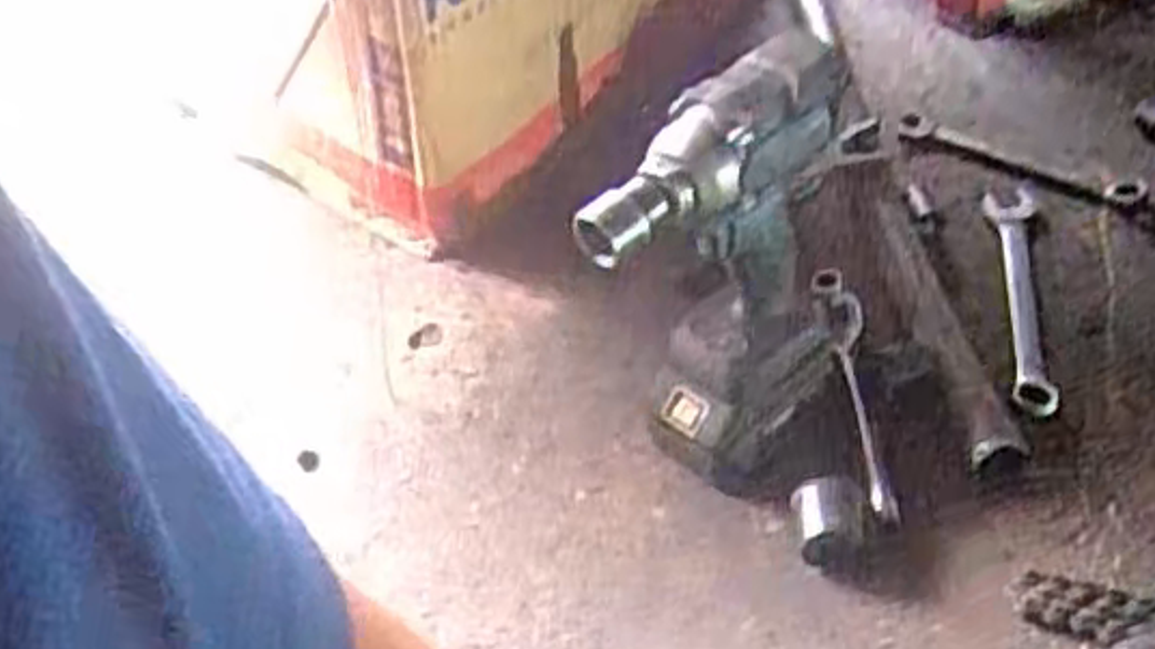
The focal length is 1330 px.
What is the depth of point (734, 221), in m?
0.775
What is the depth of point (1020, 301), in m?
0.953
